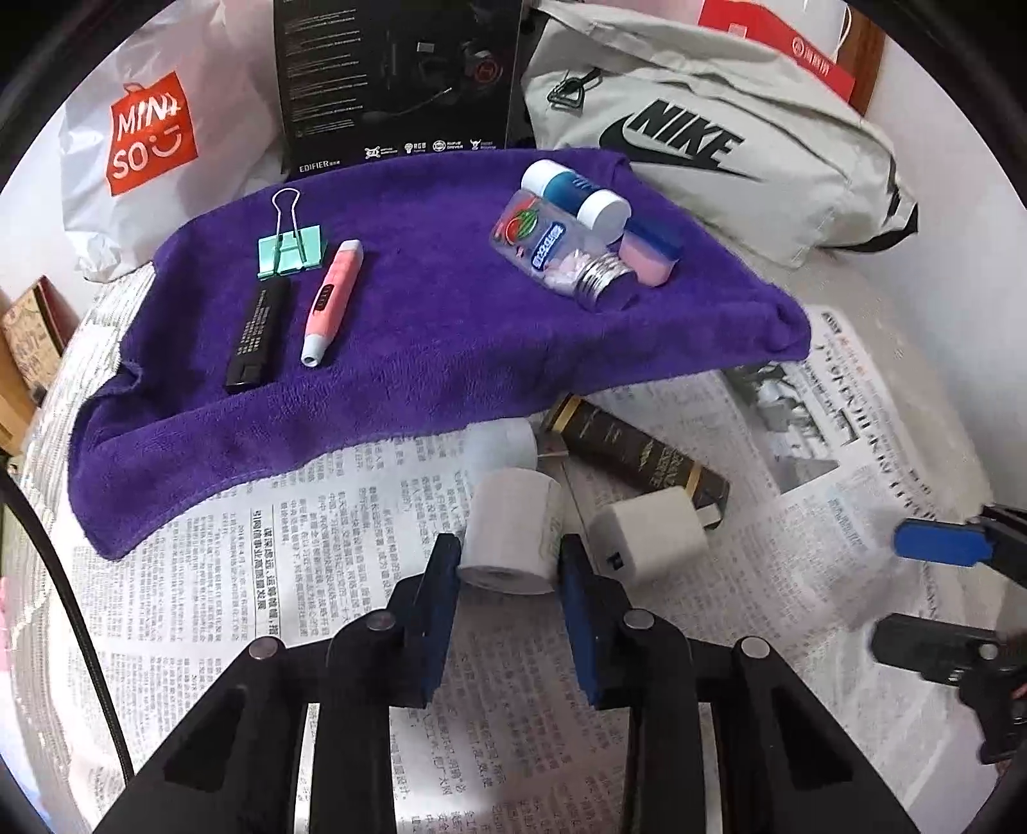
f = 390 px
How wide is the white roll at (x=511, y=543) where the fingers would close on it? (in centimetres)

2.6 cm

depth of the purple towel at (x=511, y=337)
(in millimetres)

128 mm

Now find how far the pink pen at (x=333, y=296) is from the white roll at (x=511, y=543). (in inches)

5.4 in

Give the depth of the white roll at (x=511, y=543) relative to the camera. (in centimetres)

10.2 cm

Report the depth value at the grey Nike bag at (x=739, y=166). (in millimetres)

218 mm

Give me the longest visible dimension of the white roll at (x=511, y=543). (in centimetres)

3.7 cm

